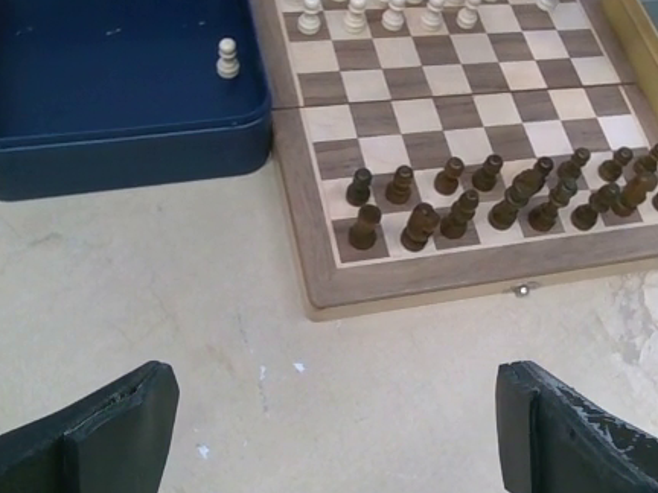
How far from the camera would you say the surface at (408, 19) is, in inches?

19.7

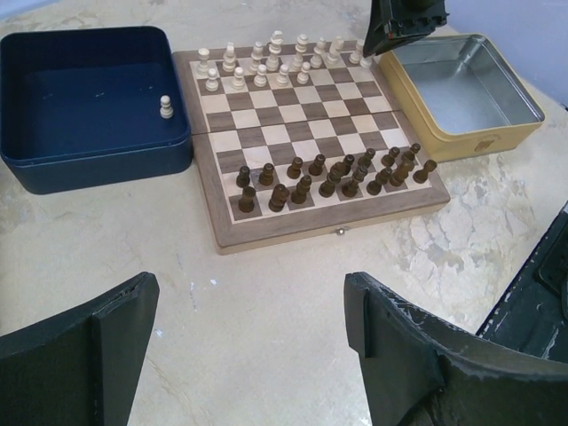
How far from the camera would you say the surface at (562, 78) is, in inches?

26.2

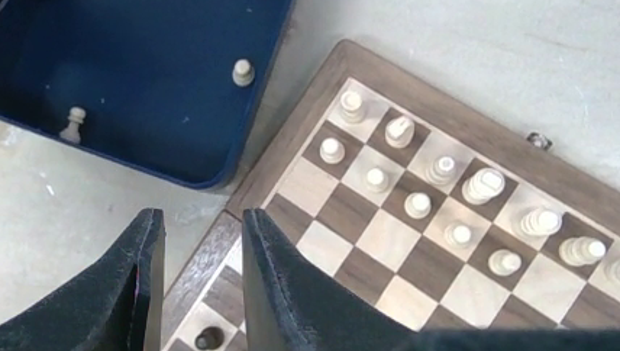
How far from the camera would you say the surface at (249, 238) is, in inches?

4.9

